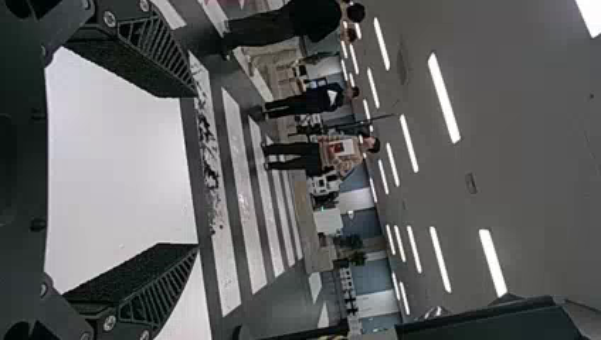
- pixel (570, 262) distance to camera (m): 2.42
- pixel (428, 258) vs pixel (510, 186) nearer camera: pixel (510, 186)
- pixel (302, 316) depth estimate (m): 5.05
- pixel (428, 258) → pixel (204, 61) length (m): 6.24
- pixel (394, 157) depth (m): 8.44
